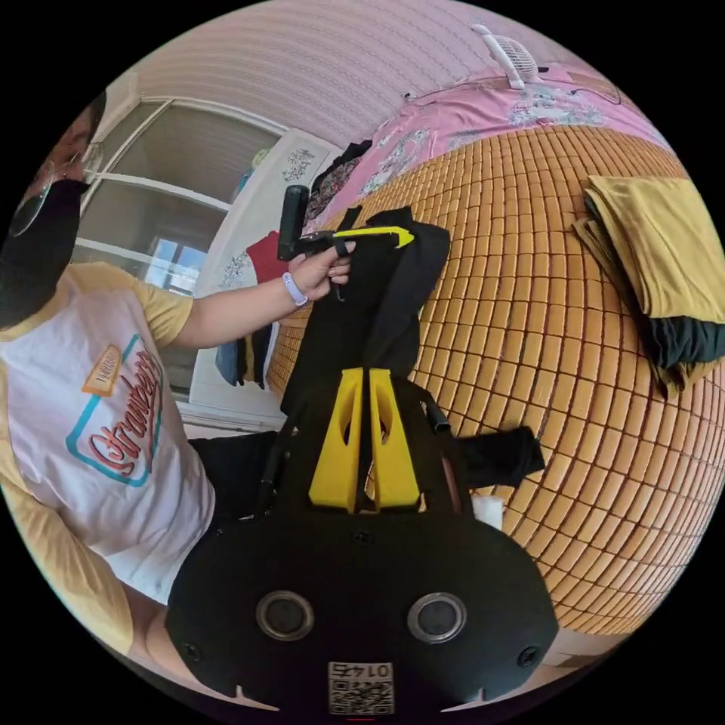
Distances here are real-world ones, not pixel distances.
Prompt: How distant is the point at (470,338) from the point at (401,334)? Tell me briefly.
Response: Straight-line distance, the point at (401,334) to the point at (470,338): 10.4cm.

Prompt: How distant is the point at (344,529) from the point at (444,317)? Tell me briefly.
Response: Straight-line distance, the point at (444,317) to the point at (344,529): 28.4cm.

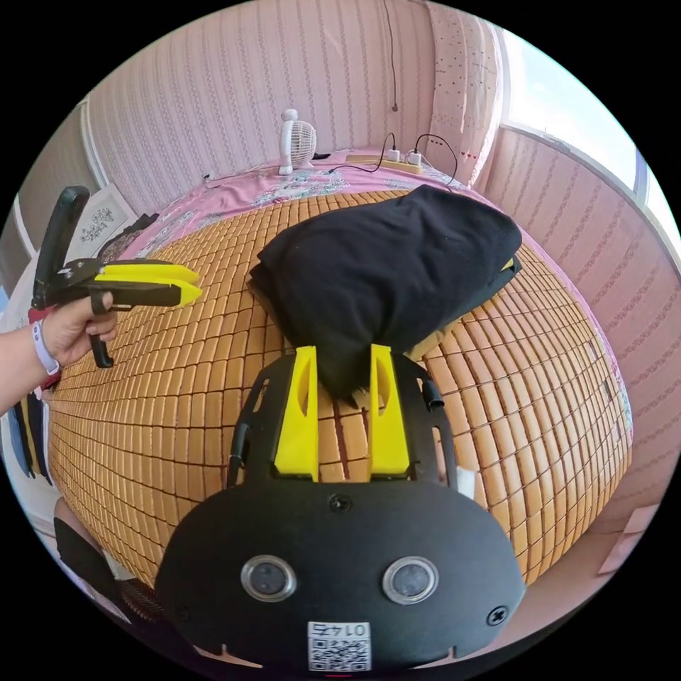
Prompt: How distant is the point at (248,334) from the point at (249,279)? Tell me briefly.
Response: Straight-line distance, the point at (249,279) to the point at (248,334): 10.1cm.

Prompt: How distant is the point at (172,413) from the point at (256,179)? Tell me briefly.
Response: Straight-line distance, the point at (256,179) to the point at (172,413): 90.2cm.

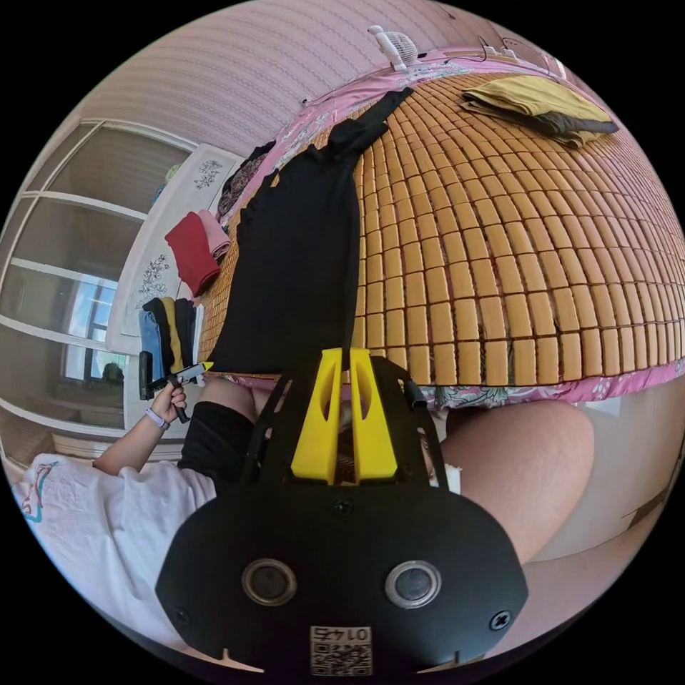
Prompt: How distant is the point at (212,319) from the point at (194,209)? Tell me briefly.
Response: Straight-line distance, the point at (194,209) to the point at (212,319): 110.8cm.

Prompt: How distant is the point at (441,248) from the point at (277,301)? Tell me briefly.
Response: Straight-line distance, the point at (277,301) to the point at (441,248): 25.8cm.

